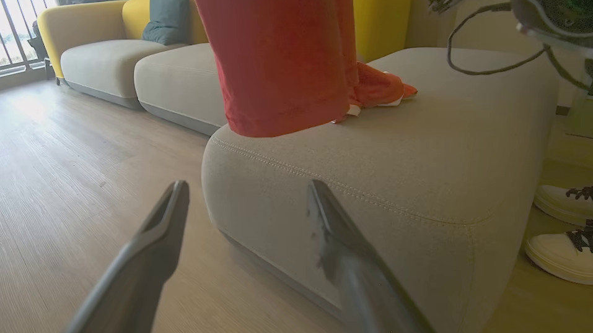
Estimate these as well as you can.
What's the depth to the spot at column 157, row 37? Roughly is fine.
171 cm
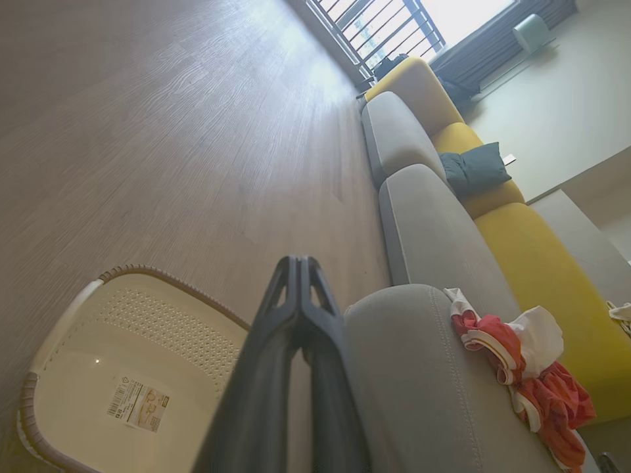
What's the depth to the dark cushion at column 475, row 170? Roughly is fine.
183 cm
